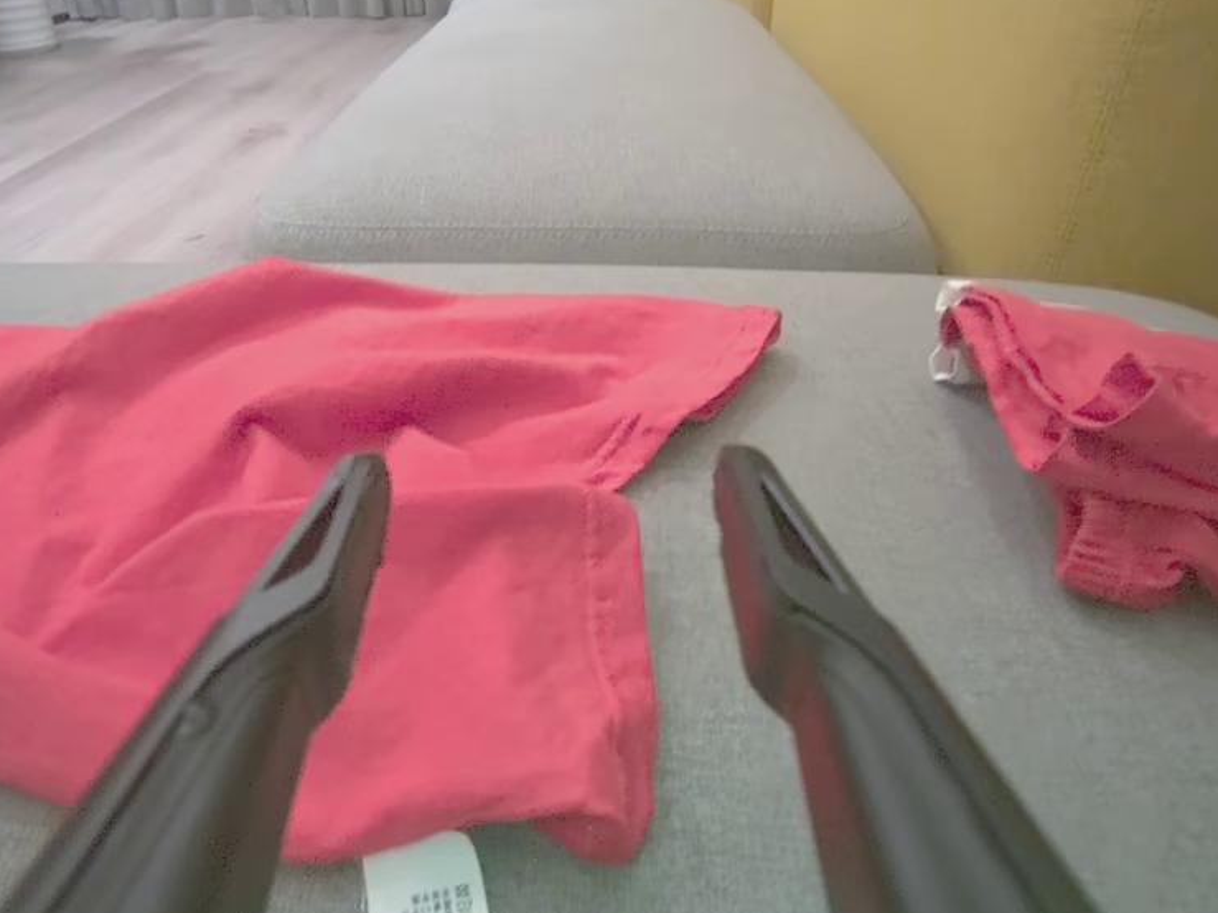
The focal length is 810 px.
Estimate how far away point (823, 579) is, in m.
0.085
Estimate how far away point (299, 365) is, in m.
0.272
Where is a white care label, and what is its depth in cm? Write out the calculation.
Location: (426, 882)
Edges: (365, 893), (480, 883)
Apparent size = √((480 - 365)² + (893 - 883)²) = 115 px
True size ≈ 2.5 cm
Distance = focal length · true size / apparent size = 810 · 2.5 / 115 = 17.6 cm
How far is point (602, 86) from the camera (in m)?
0.797
